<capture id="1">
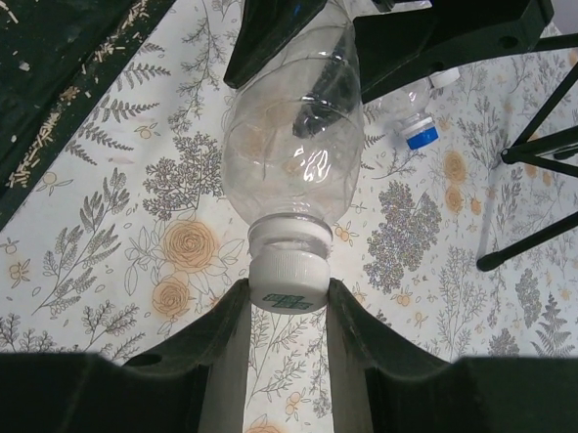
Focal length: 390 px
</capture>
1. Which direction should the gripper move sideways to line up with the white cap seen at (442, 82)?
right
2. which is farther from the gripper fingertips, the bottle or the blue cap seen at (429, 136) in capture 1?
the blue cap
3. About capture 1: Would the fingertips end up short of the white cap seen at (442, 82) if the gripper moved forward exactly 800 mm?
no
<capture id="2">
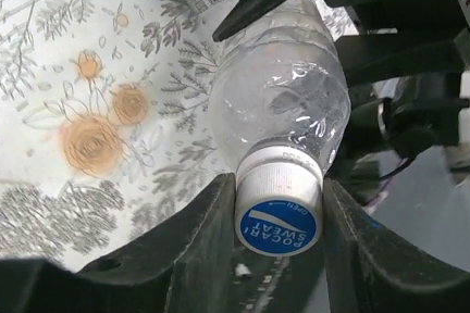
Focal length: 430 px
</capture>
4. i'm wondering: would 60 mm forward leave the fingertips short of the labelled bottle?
no
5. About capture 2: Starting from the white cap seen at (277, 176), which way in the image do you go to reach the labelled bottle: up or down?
up
